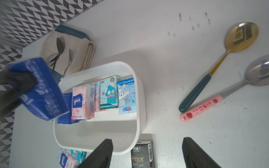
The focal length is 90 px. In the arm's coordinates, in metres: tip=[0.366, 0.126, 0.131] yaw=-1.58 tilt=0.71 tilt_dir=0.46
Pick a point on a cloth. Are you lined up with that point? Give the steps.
Cloth: pixel (85, 58)
Going straight down, the gripper lands at: (162, 120)
Offset right in the image ≈ -0.237 m
Offset up in the image ≈ 0.167 m
Image right, in the arm's axes = (cos(yaw), sin(yaw)) = (cos(-1.58), sin(-1.58)) = (-0.009, -1.000)
Image up, in the arm's axes = (-sin(yaw), cos(yaw)) = (1.000, -0.009)
Move = offset right × image right + offset up × image up = -0.237 × (-0.009, -1.000) + 0.167 × (1.000, -0.009) = (0.169, 0.235) m
Goal = tip + move = (0.366, 0.126) + (0.169, 0.235) = (0.535, 0.361) m
Distance to move = √(0.169² + 0.235²) = 0.289 m
Lined up (within 0.02 m)? 0.289 ≥ 0.02, so no
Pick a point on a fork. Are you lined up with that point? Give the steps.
Fork: pixel (70, 60)
Going straight down, the gripper lands at: (162, 120)
Offset right in the image ≈ -0.302 m
Offset up in the image ≈ 0.166 m
Image right, in the arm's axes = (cos(yaw), sin(yaw)) = (cos(-1.58), sin(-1.58)) = (-0.009, -1.000)
Image up, in the arm's axes = (-sin(yaw), cos(yaw)) = (1.000, -0.009)
Move = offset right × image right + offset up × image up = -0.302 × (-0.009, -1.000) + 0.166 × (1.000, -0.009) = (0.169, 0.301) m
Goal = tip + move = (0.366, 0.126) + (0.169, 0.301) = (0.535, 0.427) m
Distance to move = √(0.169² + 0.301²) = 0.345 m
Lined up (within 0.02 m)? 0.345 ≥ 0.02, so no
